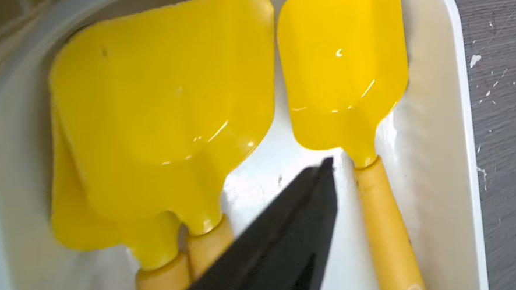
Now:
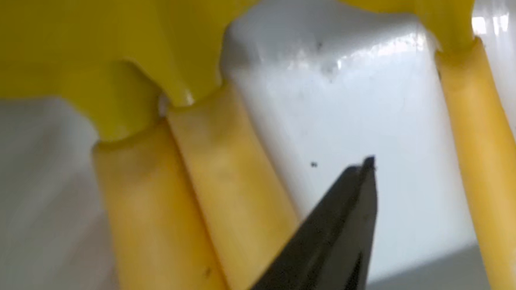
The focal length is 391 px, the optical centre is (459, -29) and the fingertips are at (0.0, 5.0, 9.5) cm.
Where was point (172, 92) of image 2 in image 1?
[194, 226]
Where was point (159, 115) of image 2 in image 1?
[180, 247]
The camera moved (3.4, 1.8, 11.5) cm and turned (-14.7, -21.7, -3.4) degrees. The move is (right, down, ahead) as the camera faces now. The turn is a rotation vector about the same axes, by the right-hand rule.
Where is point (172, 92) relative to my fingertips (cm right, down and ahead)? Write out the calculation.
Same point in image 1: (194, 226)
Lens distortion: small
Without the rotation = (194, 226) rotated by (14.7, 21.7, 3.4) degrees = (381, 67)
Disparity in x = 381 - 172 = 209 px
Pixels from centre = 381 - 459 = -78 px
Depth = (focal length * move right - pixels from centre * move ahead) / disparity = (391 * 3.4 - (-78) * 11.5) / 209 = (1329.4 - (-897)) / 209 = 2226.4 / 209 = 10.7 cm
Right of the camera ~ -7.9 cm
Down from the camera ~ 3.1 cm
Offset = (right, down, depth) - fingertips = (-7.9, 3.1, 10.7) - (0.0, 5.0, 9.5) = (-7.9, -1.9, 1.2) cm
Would the fingertips close on that exact spot? no
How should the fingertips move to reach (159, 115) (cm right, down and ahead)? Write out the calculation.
Same point in image 1: (180, 247)
Lens distortion: small
Without the rotation = (180, 247) rotated by (14.7, 21.7, 3.4) degrees = (372, 79)
Disparity in x = 372 - 159 = 213 px
Pixels from centre = 372 - 459 = -87 px
Depth = (focal length * move right - pixels from centre * move ahead) / disparity = (391 * 3.4 - (-87) * 11.5) / 213 = (1329.4 - (-1000.5)) / 213 = 2329.9 / 213 = 10.9 cm
Right of the camera ~ -8.4 cm
Down from the camera ~ 3.8 cm
Offset = (right, down, depth) - fingertips = (-8.4, 3.8, 10.9) - (0.0, 5.0, 9.5) = (-8.4, -1.2, 1.4) cm
Would the fingertips close on that exact spot? no
